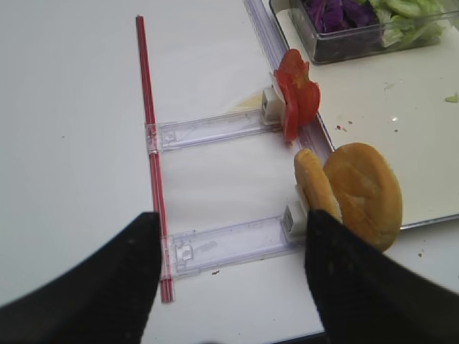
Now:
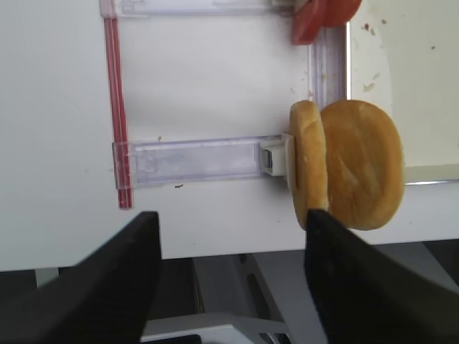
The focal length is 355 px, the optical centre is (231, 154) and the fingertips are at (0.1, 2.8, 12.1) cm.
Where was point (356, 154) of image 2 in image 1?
[353, 178]
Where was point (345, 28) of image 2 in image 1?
[317, 117]
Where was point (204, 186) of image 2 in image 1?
[238, 269]
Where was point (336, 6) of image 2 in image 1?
[305, 105]
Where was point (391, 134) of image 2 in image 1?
[370, 148]
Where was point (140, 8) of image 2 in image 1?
[173, 143]
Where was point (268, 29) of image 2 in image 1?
[267, 142]
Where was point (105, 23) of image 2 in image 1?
[150, 158]
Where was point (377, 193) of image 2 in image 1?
[377, 191]
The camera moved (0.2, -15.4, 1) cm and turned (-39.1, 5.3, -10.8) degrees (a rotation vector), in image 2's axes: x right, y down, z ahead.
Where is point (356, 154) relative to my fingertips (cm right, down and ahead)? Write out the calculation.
Match in image 1: (353, 178)
Lens distortion: small
With the camera's turn undone = (353, 178) rotated by (39.1, -5.3, 10.8) degrees = (354, -65)
Parallax in y = -65 - 154 = -219 px
Pixels from centre = -65 - 154 = -219 px
Depth = (focal length * move down - pixels from centre * move ahead) / parallax = (355 * (-15.4) - (-219) * 1) / (-219) = (-5467 - (-219)) / (-219) = -5248 / (-219) = 24.0 cm
Right of the camera = (x - centre x) * depth / focal length = (356 - 231) * 24.0 / 355 = 8.5 cm
Down from the camera = (y - centre y) * depth / focal length = (154 - 154) * 24.0 / 355 = 0.0 cm
Offset = (right, down, depth) - fingertips = (8.5, 0.0, 24.0) - (0.1, 2.8, 12.1) = (8.4, -2.8, 11.9) cm
Between the fingers? no
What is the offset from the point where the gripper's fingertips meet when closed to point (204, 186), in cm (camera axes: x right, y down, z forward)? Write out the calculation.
Match in image 1: (238, 269)
Lens distortion: small
With the camera's turn undone = (238, 269) rotated by (39.1, -5.3, 10.8) degrees = (206, 14)
Parallax in y = 14 - 186 = -172 px
Pixels from centre = 14 - 154 = -140 px
Depth = (focal length * move down - pixels from centre * move ahead) / parallax = (355 * (-15.4) - (-140) * 1) / (-172) = (-5467 - (-140)) / (-172) = -5327 / (-172) = 31.0 cm
Right of the camera = (x - centre x) * depth / focal length = (204 - 231) * 31.0 / 355 = -2.4 cm
Down from the camera = (y - centre y) * depth / focal length = (186 - 154) * 31.0 / 355 = 2.8 cm
Offset = (right, down, depth) - fingertips = (-2.4, 2.8, 31.0) - (0.1, 2.8, 12.1) = (-2.5, 0.0, 18.9) cm
Between the fingers? no
